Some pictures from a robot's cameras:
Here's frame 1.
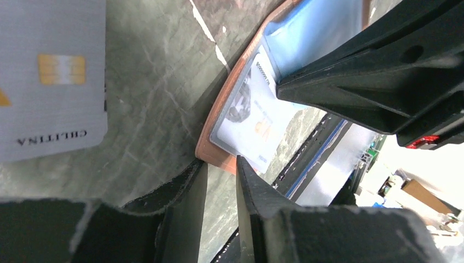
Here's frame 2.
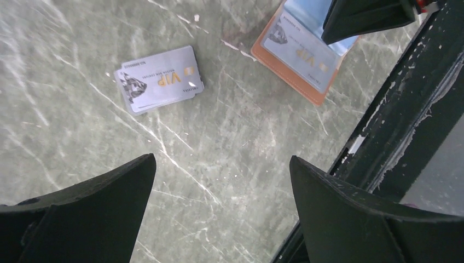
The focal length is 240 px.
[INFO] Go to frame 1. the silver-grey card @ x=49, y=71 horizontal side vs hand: left
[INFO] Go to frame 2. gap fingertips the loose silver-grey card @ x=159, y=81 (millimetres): 174
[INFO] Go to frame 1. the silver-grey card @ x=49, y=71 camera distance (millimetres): 64
